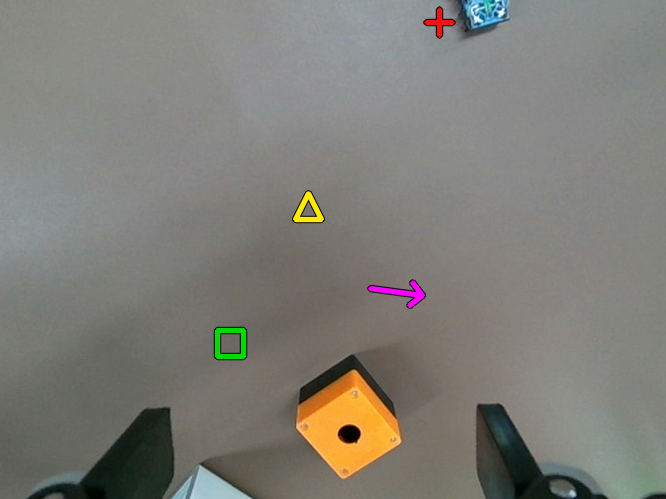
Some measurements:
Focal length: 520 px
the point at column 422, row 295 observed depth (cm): 52.3
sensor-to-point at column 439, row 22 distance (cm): 44.3
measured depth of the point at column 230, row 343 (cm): 53.8
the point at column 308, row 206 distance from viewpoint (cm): 49.5
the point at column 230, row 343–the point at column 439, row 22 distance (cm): 37.0
